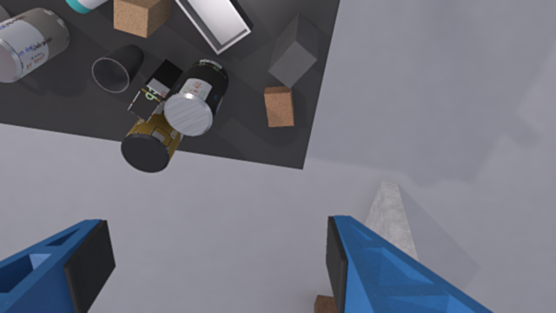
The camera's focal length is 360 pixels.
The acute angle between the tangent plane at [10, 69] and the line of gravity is 90 deg.
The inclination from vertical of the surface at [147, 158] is 90 deg.
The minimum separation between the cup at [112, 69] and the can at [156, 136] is 56 millimeters.
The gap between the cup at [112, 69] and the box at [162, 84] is 17 millimeters.
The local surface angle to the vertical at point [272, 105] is 90 deg.
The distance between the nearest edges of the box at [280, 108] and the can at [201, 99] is 59 millimeters.
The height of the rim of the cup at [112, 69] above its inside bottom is 78 millimeters.
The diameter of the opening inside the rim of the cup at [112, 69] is 49 millimeters.
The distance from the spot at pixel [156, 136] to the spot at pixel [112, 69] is 124 millimeters.
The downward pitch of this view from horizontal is 53 deg.
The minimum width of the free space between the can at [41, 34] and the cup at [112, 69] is 70 millimeters.
